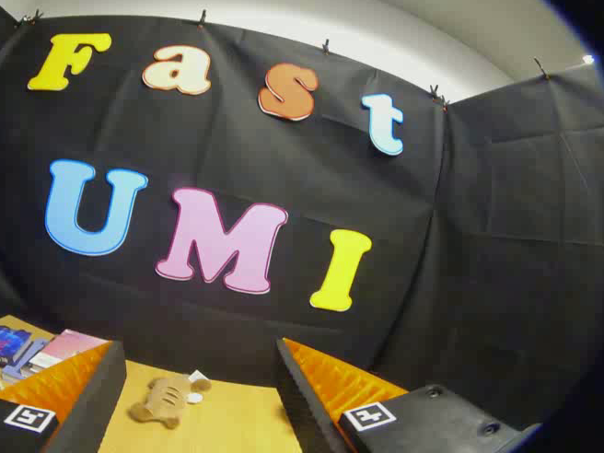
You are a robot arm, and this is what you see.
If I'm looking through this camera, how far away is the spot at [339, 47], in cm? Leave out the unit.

111.0

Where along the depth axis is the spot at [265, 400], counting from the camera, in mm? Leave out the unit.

740

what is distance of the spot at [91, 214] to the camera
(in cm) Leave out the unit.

77.8

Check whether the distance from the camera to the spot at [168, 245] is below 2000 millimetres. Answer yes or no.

Yes

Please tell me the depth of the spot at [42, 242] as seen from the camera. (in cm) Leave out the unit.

72.5

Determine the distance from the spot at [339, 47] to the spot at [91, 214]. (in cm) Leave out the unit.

126.2

